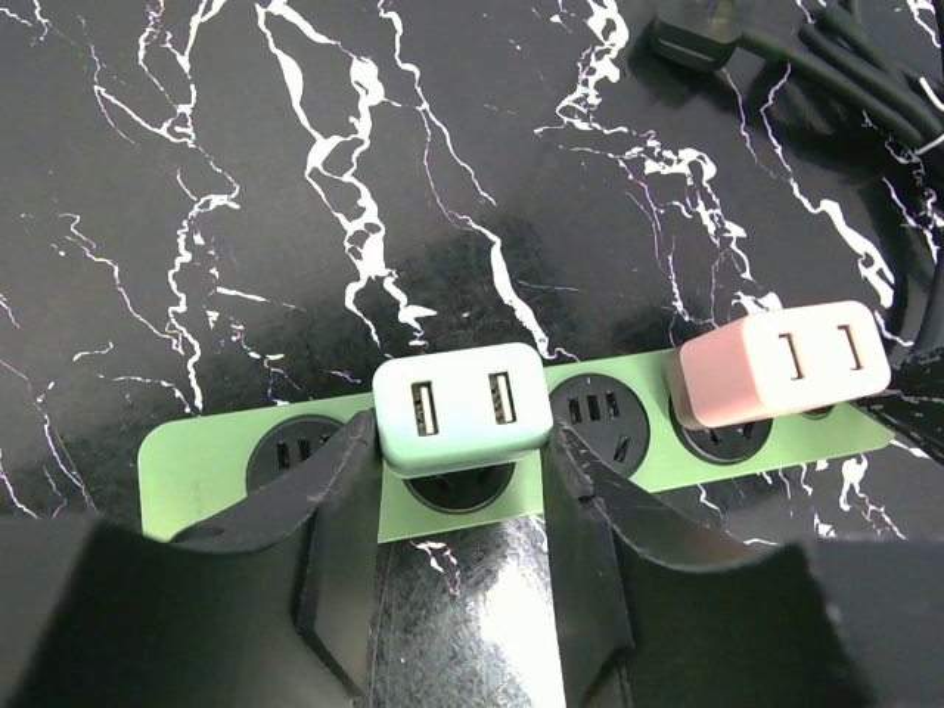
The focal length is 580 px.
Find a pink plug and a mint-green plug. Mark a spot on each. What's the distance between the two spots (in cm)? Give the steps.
Pink plug: pixel (782, 368), depth ≈ 14.4 cm
Mint-green plug: pixel (460, 404), depth ≈ 13.3 cm
Difference across the image ≈ 8.1 cm
Depth difference = 14.4 - 13.3 = 1.1 cm
Distance = √(difference across the image² + depth difference²) = √(8.1² + 1.1²) = 8.2 cm
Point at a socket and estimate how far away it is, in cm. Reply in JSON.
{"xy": [207, 465], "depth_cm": 16.6}
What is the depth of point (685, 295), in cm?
22.8
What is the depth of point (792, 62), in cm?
22.9
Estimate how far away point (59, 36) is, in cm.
21.1
